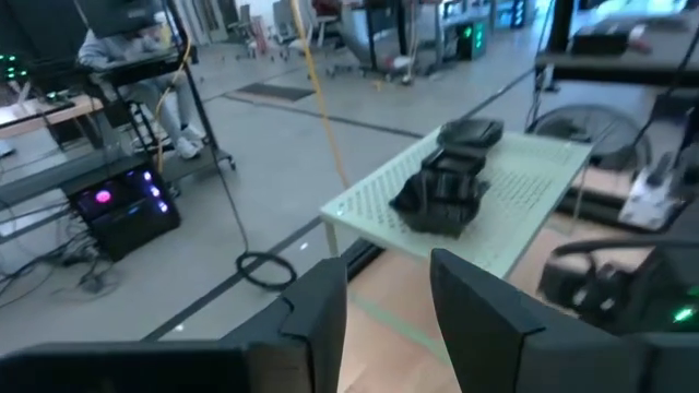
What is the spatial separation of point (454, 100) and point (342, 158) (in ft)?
4.99

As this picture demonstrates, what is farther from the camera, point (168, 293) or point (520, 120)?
point (520, 120)

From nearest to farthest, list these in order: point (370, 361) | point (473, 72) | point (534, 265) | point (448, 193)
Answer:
point (448, 193) → point (370, 361) → point (534, 265) → point (473, 72)

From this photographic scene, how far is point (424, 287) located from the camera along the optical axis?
0.51 m

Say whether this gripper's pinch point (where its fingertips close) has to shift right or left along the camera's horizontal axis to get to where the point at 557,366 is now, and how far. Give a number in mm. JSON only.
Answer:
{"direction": "right", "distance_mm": 19}

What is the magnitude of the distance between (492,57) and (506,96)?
1667 mm

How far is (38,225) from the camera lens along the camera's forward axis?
2170 mm

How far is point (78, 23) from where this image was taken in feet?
7.49

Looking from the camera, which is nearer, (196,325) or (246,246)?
(196,325)

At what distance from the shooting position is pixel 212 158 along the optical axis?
113.98 inches

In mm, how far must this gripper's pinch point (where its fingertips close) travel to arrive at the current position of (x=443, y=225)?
261

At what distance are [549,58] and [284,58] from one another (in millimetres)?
6220

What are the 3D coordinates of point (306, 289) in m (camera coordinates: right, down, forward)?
(-0.010, 0.020, 0.078)

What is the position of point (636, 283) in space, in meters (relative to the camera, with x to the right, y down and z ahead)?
(0.222, 0.065, 0.273)

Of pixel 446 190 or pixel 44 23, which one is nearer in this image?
pixel 446 190

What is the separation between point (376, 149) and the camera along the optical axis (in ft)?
9.60

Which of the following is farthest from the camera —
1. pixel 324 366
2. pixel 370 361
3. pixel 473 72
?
pixel 473 72

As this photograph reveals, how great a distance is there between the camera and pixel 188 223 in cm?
236.1

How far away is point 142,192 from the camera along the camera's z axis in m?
2.16

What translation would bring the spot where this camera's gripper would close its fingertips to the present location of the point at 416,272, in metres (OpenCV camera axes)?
(0.088, 0.092, 0.432)

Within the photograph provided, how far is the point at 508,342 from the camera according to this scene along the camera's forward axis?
0.06 meters

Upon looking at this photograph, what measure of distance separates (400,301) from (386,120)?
3.05 meters

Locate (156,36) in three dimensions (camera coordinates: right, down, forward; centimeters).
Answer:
(-136.3, -114.0, 244.0)

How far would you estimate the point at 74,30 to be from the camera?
2.29 meters

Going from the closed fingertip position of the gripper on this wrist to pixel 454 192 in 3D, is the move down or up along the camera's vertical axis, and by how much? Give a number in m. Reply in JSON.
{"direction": "up", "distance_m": 0.027}

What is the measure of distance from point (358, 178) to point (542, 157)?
2077 millimetres

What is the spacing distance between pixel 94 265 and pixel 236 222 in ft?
2.80
